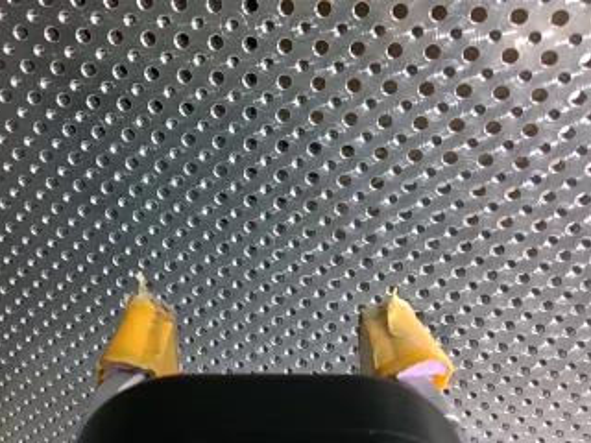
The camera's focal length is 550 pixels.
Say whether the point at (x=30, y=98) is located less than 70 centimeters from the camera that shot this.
Yes

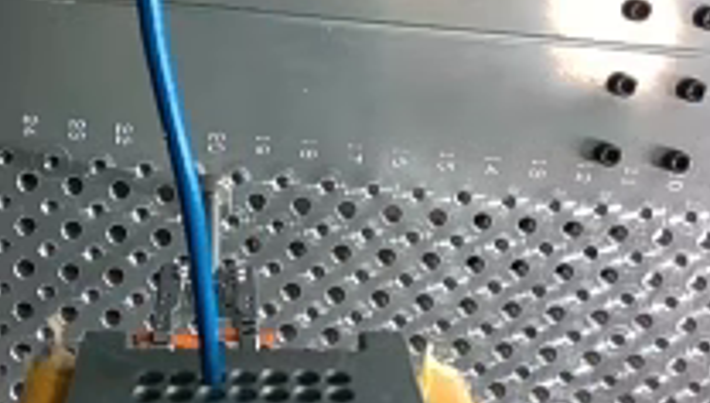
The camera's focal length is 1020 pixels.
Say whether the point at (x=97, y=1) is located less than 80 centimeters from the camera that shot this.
Yes

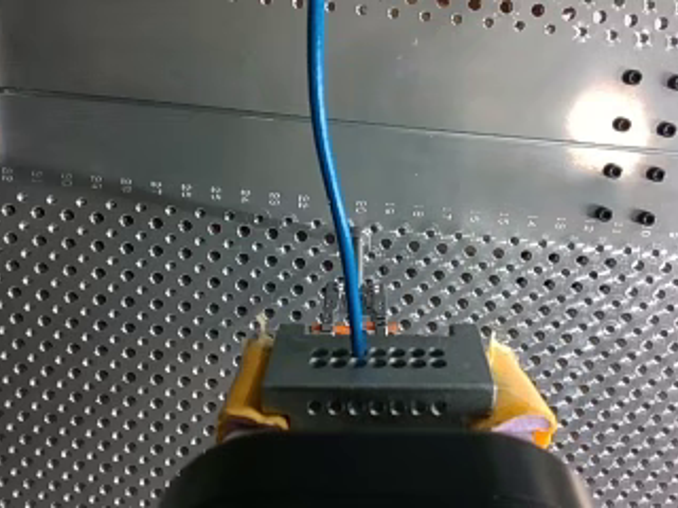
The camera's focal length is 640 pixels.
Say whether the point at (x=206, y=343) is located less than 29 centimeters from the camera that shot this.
No

